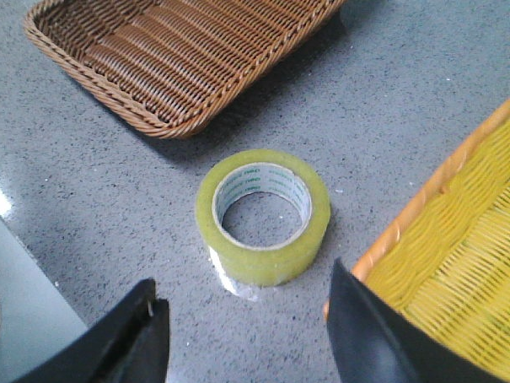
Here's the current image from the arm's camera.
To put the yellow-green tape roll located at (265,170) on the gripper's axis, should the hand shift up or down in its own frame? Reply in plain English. Go down.
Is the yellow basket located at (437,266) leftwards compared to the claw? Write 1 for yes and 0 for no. 0
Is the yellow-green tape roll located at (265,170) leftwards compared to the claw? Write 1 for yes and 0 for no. 0
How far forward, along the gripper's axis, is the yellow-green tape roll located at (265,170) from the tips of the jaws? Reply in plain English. Roughly 0.251 m.
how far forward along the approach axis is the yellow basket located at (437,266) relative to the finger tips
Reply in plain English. 0.200 m more.
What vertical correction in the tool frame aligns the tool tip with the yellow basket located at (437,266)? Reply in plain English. Move 0.103 m down.
